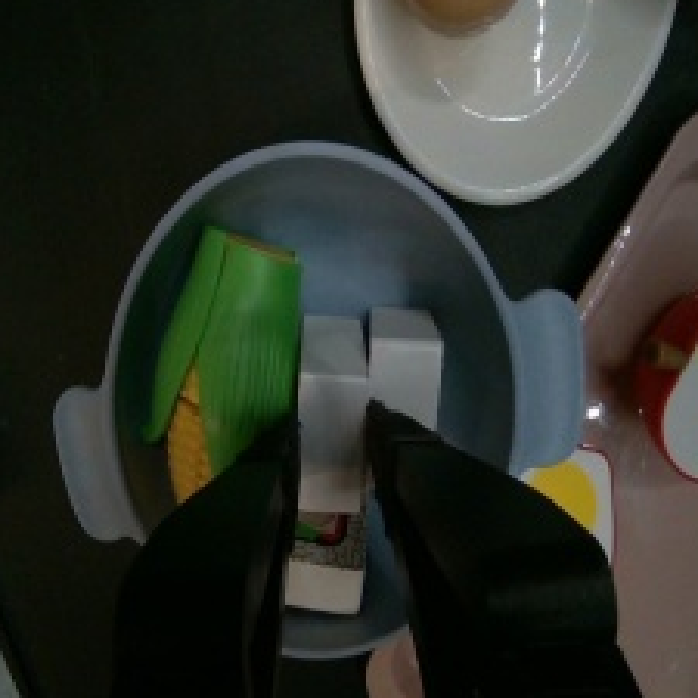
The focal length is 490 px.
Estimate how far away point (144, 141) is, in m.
0.19
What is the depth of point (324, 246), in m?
0.17
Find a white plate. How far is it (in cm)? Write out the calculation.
Position in the image: (510, 113)
Opposite edges: (370, 91), (643, 91)
Span in the image = 643 - 370 = 273 px
True span ≈ 8.9 cm
Distance = focal length · true span / span in the image = 490 · 8.9 / 273 = 16.0 cm
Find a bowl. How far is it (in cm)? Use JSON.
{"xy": [367, 234], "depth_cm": 16.4}
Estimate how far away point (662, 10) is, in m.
0.15
